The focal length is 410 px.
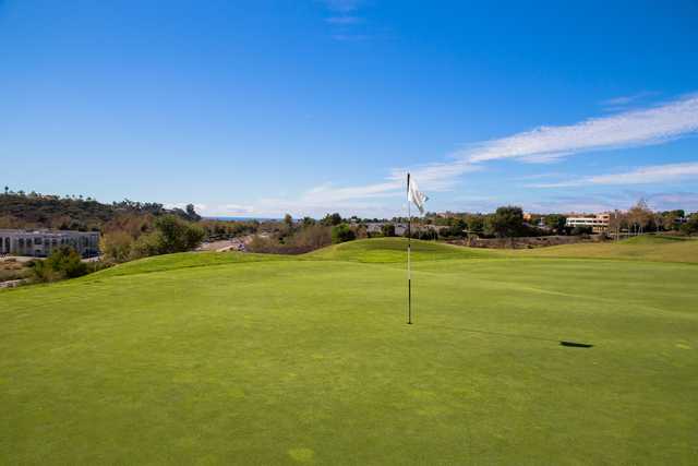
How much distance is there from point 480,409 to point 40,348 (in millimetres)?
6454

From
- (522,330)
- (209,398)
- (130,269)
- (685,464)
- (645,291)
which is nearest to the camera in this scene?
(685,464)

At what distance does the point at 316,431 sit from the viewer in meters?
3.77

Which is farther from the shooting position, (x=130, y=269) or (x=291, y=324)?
(x=130, y=269)

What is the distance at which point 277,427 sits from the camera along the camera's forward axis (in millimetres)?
3854

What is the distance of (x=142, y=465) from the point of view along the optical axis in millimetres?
3213

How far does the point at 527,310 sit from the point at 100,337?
8.93 meters

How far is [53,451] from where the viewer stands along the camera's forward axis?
3414 millimetres

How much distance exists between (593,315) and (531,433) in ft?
21.9

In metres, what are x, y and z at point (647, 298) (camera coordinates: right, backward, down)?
(8.84, -12.20, 1.94)

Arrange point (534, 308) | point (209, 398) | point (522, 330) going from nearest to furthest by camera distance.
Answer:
point (209, 398), point (522, 330), point (534, 308)

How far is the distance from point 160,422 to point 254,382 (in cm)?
124

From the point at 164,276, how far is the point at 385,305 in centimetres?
969

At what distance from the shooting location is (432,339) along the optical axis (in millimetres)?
6965

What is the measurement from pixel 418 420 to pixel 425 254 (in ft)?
95.6

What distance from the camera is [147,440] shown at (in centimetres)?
361

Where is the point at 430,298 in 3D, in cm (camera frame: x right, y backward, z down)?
(220, -1116, 177)

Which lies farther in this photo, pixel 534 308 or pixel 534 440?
pixel 534 308

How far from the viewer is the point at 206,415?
13.4 ft

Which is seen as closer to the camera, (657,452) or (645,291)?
(657,452)

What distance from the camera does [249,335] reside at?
7164mm

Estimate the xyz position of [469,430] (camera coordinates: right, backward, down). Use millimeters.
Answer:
(1118, -3818, 1831)

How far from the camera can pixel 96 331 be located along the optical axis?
7.46m
